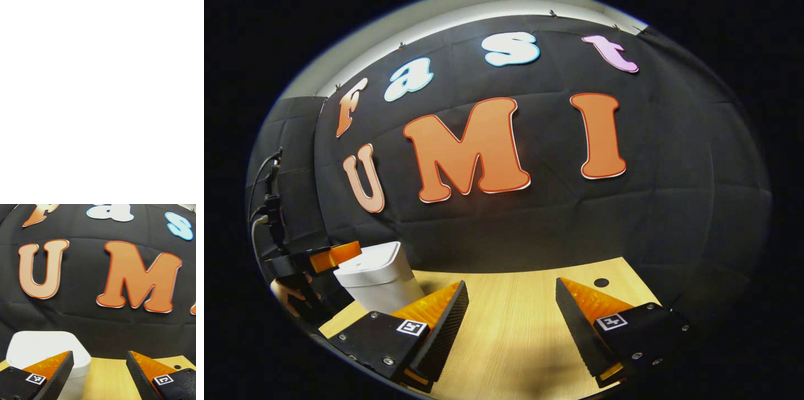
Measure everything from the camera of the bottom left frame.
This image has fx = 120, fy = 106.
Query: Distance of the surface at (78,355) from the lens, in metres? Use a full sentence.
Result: The distance between the lens and the surface at (78,355) is 0.257 m.
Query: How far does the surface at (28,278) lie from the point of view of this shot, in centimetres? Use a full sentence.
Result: The depth of the surface at (28,278) is 48.8 cm.
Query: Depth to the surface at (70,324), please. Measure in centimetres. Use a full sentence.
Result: The surface at (70,324) is at a depth of 51.5 cm.
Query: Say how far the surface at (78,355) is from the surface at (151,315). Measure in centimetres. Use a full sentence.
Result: Taking depth into account, the surface at (78,355) and the surface at (151,315) are 37.5 cm apart.
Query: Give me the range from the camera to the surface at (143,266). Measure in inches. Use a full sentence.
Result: The surface at (143,266) appears at a camera distance of 17.0 in.
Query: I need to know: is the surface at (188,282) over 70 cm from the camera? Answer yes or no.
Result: no
